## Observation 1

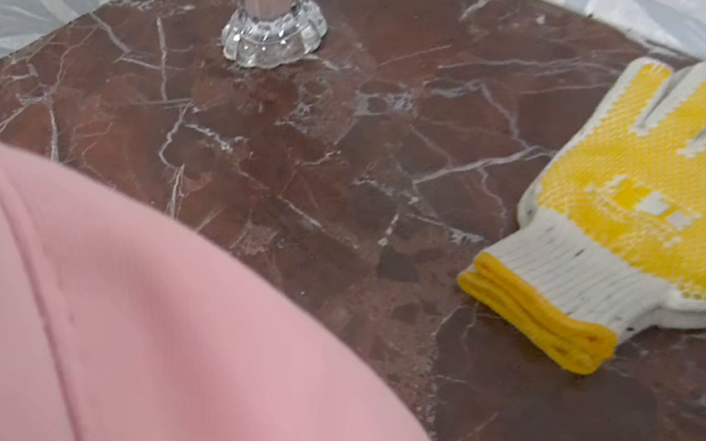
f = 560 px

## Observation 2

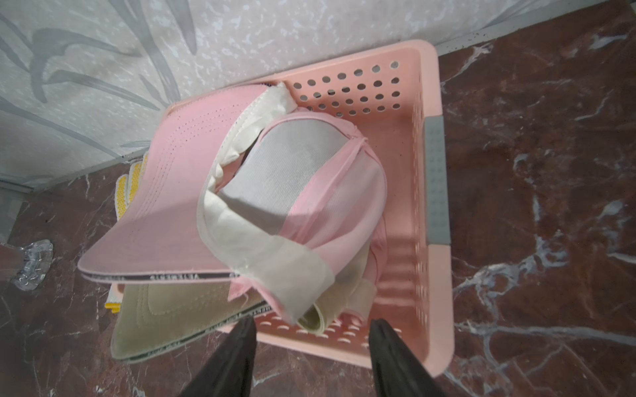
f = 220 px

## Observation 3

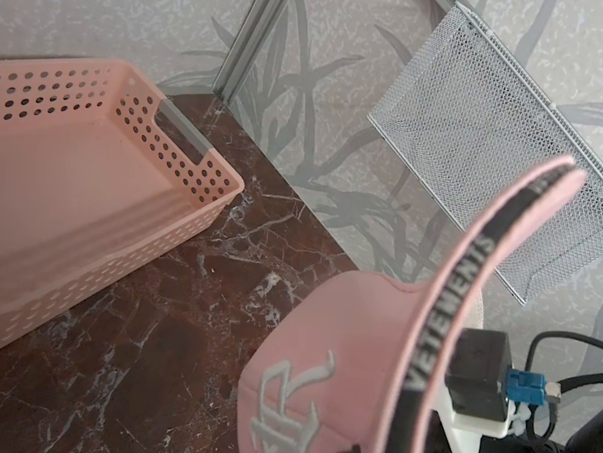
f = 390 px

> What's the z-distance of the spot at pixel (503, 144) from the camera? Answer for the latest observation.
55.6 centimeters.
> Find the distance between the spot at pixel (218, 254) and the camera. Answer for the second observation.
12.4 centimeters.
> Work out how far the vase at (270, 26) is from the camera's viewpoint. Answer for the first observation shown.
51.4 centimeters.
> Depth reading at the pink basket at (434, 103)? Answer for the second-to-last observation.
15.0 centimeters.
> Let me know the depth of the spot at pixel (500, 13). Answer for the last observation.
54.2 centimeters.
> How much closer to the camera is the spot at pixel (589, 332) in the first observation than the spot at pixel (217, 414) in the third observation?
10.0 centimeters.
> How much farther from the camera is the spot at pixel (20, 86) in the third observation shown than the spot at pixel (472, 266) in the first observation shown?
10.3 centimeters.
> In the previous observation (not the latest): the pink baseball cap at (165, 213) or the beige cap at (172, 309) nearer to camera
The beige cap.
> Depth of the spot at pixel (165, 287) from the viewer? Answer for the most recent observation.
47.9 centimeters.
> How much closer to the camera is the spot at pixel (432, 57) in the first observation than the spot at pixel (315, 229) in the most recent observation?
18.0 centimeters.
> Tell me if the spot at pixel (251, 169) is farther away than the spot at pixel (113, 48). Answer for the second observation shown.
No.
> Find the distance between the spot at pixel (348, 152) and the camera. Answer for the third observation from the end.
44.2 centimeters.
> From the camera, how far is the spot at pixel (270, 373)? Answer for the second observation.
22.6 centimeters.
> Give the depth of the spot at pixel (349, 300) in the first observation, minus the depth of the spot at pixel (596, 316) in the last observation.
-20.5 centimeters.
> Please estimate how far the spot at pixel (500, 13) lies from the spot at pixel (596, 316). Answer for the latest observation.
46.3 centimeters.
